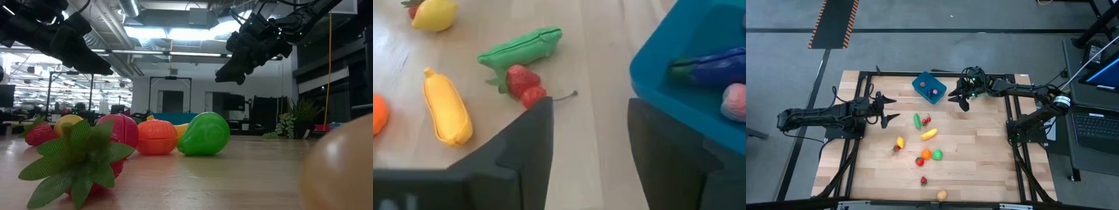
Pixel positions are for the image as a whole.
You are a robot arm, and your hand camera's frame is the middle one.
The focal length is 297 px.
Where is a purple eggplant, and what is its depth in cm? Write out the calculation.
Position in the image: (716, 65)
Edge pixels: (711, 55), (717, 86)
Size in the image = √((717 − 711)² + (86 − 55)²) = 32 px
Physical size ≈ 2.8 cm
Depth = focal length × physical size / size in the image = 297 × 2.8 / 32 = 26.0 cm
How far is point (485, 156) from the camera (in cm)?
6.2
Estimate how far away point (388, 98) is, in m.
0.359
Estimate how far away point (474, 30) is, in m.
0.398
